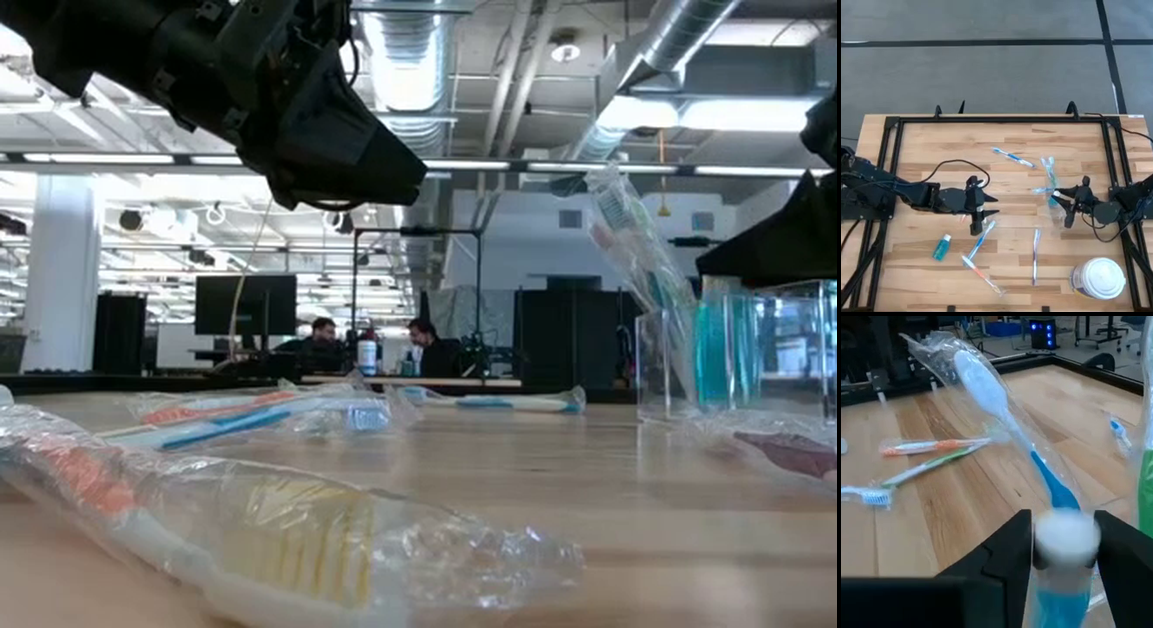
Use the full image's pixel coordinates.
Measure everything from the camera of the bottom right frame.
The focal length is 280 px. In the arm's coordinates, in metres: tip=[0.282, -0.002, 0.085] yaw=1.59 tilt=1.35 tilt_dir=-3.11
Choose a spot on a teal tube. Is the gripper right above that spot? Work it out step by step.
Teal tube: at (1060, 593)
Going straight down, the gripper lands at: (1063, 520)
Offset right in the image ~ -0.003 m
Offset up in the image ~ -0.024 m
Image right, in the arm's axes = (cos(yaw), sin(yaw)) = (cos(1.59), sin(1.59)) = (-0.019, 1.000)
Image up, in the arm's axes = (-sin(yaw), cos(yaw)) = (-1.000, -0.019)
Move = offset right * image right + offset up * image up = -0.003 * (-0.019, 1.000) + (-0.024) * (-1.000, -0.019) = (0.024, -0.003) m
Goal = tip + move = (0.282, -0.002) + (0.024, -0.003) = (0.306, -0.005) m
Length of the move = sqrt(0.024**2 + (-0.003)**2) = 0.024 m
Lined up (within 0.02 m)? 0.024 >= 0.02, so no
